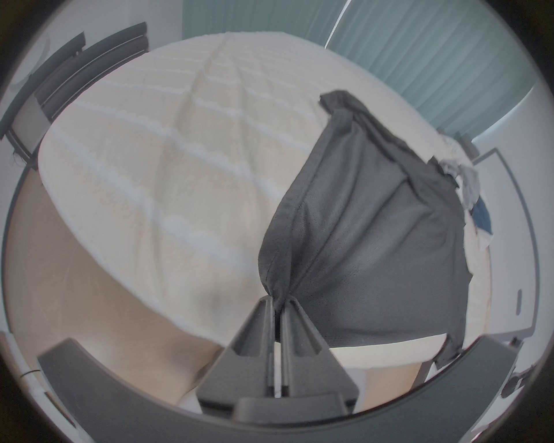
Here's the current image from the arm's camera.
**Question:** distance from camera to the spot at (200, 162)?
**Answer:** The spot at (200, 162) sits about 12.7 centimetres away.

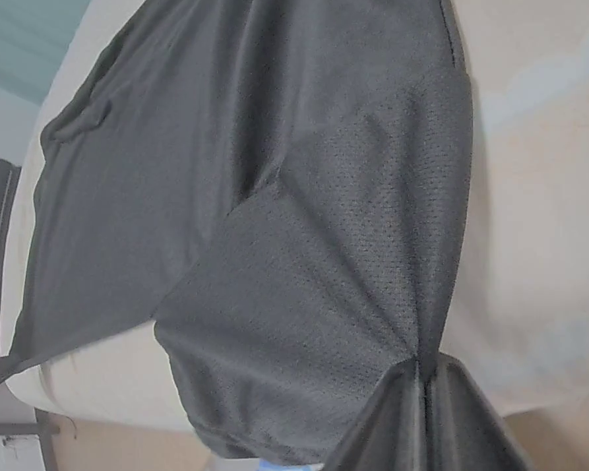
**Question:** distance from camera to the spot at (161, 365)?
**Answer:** The spot at (161, 365) sits about 20.7 centimetres away.

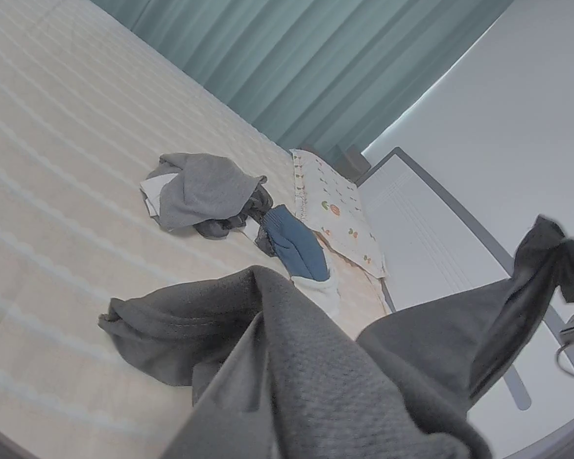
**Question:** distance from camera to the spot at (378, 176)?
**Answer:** The spot at (378, 176) sits about 136.0 centimetres away.

